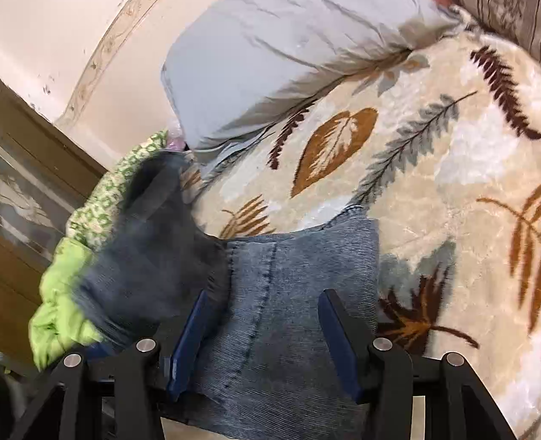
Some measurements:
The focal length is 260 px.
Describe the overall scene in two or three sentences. A dark blue-grey garment lies partly bunched up on a bed covered with a leaf-patterned sheet, with a pale grey pillow behind it. Black gripper fingers reach in from the bottom of the view, and some bright green material is visible at the left.
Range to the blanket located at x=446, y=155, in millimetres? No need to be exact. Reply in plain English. The scene depth at the blanket located at x=446, y=155 is 225 mm.
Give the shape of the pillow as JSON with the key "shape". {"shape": "rectangular with rounded corners"}
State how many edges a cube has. A cube has 12 edges.
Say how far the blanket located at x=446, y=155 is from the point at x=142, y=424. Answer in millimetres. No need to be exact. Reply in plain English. The direct distance between the blanket located at x=446, y=155 and the point at x=142, y=424 works out to 306 mm.
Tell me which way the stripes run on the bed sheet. The bed sheet isn't striped; it has a pattern of brown, orange and grey leaves on a cream background.
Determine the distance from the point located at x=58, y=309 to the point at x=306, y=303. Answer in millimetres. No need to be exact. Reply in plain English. The distance from the point located at x=58, y=309 to the point at x=306, y=303 is 650 mm.
